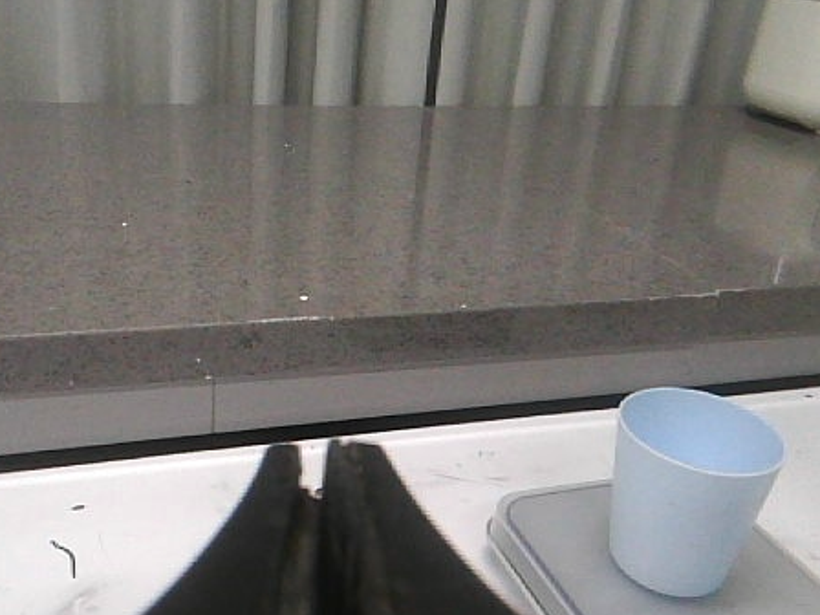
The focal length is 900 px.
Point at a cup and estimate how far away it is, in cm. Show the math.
Position in the image: (707, 473)
Edge pixels: (687, 595), (704, 394)
Span in pixels = sqrt((704 - 687)^2 + (595 - 394)^2) = 202 px
Physical span ≈ 9.9 cm
Depth = focal length * physical span / span in pixels = 900 * 9.9 / 202 = 44.1 cm
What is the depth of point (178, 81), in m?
1.133
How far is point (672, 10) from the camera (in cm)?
128.1
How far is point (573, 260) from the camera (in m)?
0.708
